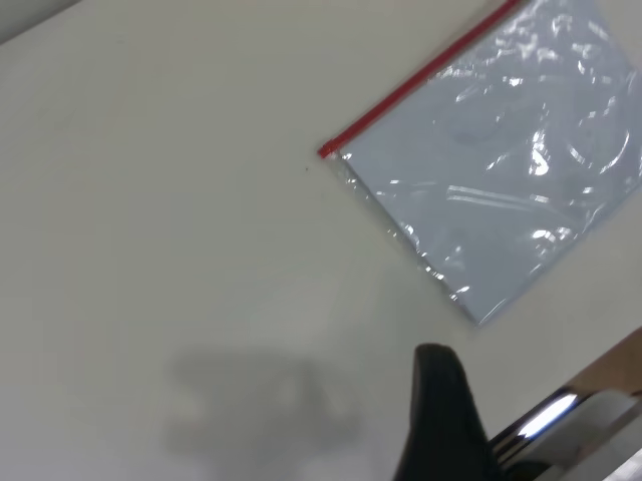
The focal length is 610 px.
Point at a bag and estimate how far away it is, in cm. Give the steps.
Location: (502, 169)
Opposite edges: (439, 58), (592, 226)
Size in pixels = sqrt((592 - 439)**2 + (226 - 58)**2) = 227 px
Real size ~ 22.8 cm
Depth = focal length * real size / size in pixels = 610 * 22.8 / 227 = 61.3 cm
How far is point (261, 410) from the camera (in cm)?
56.1
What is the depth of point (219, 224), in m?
0.587
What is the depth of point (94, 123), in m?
0.591
